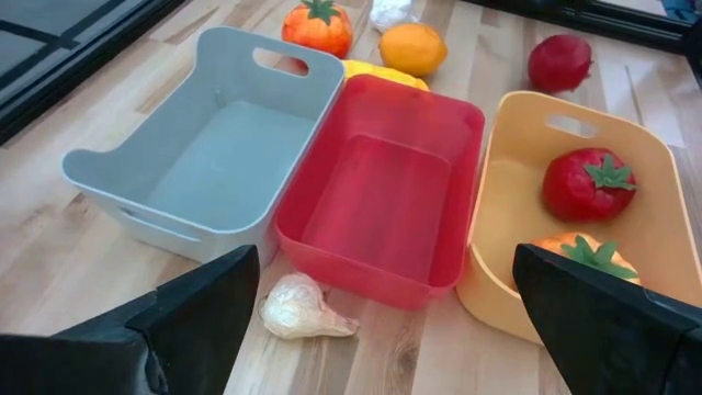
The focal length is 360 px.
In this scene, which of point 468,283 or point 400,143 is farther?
point 400,143

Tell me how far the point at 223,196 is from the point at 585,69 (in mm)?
423

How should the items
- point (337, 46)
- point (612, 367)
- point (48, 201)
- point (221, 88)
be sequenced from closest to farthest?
point (612, 367) < point (48, 201) < point (221, 88) < point (337, 46)

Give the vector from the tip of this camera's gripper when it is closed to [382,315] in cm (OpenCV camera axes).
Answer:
(1.1, 6.6, 15.6)

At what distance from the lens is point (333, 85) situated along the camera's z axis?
0.328 m

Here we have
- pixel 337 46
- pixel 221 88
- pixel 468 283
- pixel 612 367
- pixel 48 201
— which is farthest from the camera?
pixel 337 46

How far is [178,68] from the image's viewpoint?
401 mm

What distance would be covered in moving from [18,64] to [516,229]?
2.196m

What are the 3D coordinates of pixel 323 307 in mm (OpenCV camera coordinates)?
(-21, 71, 237)

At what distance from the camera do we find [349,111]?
342 mm

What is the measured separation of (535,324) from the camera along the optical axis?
0.096 m

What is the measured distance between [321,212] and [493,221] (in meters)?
0.155

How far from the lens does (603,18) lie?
55.8 cm

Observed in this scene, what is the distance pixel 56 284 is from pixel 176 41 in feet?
1.020

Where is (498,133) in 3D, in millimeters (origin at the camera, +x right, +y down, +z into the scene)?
(136, -64, 335)

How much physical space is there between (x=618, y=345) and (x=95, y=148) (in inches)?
15.59

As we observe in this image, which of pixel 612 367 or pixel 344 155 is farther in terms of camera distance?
pixel 344 155

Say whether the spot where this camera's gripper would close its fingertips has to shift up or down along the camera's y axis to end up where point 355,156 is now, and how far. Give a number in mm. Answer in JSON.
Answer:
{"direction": "up", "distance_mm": 64}

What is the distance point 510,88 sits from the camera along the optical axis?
44.7 cm

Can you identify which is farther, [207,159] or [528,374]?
[207,159]

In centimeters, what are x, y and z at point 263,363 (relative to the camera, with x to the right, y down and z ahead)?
(-6.1, 11.0, 23.9)

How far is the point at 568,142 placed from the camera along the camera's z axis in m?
0.330

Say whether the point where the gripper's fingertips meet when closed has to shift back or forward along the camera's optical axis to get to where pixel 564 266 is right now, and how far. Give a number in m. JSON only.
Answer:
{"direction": "back", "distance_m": 0.023}

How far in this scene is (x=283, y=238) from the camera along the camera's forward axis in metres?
0.222

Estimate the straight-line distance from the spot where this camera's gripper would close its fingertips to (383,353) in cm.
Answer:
16.7

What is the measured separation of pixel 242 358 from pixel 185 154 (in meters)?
0.193

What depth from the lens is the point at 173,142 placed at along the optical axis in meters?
0.313
